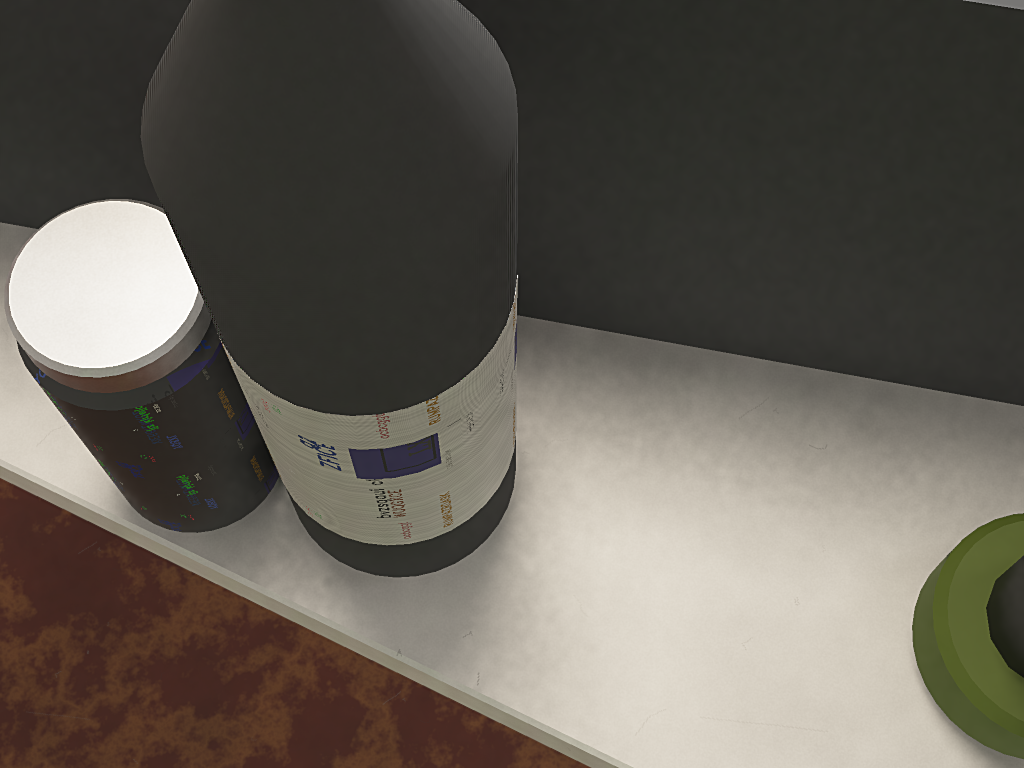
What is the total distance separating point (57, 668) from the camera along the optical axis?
4.166 ft

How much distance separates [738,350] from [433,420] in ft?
0.648

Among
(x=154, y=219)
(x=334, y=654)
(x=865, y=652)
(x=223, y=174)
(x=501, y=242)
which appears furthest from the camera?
(x=334, y=654)

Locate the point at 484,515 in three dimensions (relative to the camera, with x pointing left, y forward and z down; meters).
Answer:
(0.010, 0.494, 0.047)

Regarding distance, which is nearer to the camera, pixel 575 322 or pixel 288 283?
pixel 288 283

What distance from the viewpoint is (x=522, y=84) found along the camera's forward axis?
16.52 inches

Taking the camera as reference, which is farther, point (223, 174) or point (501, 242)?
point (501, 242)

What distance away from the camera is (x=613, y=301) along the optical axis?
1.750 ft

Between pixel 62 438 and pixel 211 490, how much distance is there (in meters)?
0.091

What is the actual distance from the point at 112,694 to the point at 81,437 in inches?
34.77

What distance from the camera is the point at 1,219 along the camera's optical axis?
576 mm

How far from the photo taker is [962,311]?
488 millimetres

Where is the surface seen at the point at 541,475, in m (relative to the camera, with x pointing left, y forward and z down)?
(-0.011, 0.532, 0.035)

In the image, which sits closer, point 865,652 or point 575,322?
point 865,652

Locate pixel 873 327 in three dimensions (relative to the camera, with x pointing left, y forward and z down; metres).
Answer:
(-0.134, 0.511, -0.021)

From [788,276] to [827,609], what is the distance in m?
0.125

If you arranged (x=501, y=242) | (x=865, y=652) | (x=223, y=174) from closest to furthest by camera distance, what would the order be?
(x=223, y=174), (x=501, y=242), (x=865, y=652)

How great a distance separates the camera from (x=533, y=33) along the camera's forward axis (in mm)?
397

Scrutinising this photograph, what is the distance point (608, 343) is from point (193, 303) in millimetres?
202

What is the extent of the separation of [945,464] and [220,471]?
275 millimetres

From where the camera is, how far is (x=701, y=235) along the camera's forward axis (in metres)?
0.477

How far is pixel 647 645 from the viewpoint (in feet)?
1.655

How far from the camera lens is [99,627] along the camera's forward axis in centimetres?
128.6
